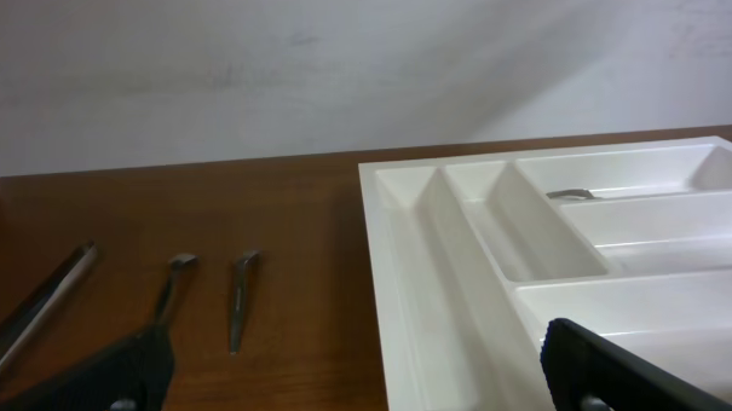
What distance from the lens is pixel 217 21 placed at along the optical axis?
1.697 feet

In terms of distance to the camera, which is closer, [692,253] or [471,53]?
[692,253]

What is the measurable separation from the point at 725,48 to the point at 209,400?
2.627 feet

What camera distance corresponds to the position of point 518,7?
21.11 inches

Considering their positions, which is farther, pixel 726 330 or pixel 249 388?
pixel 726 330

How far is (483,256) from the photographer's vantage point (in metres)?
0.309

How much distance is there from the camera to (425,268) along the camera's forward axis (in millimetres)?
378

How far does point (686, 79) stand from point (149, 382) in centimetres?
78.0

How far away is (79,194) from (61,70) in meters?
0.172

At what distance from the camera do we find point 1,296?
363 mm

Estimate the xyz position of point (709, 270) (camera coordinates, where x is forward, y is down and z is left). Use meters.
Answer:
(0.277, 0.046, -0.242)

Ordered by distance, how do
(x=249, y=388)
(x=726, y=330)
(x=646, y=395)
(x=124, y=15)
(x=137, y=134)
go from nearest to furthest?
(x=646, y=395), (x=249, y=388), (x=726, y=330), (x=124, y=15), (x=137, y=134)

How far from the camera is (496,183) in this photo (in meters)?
0.456

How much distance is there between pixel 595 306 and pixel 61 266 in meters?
0.483

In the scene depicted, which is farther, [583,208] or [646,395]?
[583,208]

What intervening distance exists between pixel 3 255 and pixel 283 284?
32.5 cm

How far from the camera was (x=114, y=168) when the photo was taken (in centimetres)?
60.4

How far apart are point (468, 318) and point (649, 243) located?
0.209 m

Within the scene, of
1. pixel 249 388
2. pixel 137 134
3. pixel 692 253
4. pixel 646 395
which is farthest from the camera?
pixel 137 134

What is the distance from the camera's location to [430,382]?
275 mm

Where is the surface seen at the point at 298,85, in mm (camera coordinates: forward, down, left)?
(563, -173, 98)

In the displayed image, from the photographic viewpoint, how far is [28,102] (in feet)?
1.795

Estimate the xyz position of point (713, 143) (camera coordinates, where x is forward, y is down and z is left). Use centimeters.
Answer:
(46.0, -7.3, -40.7)
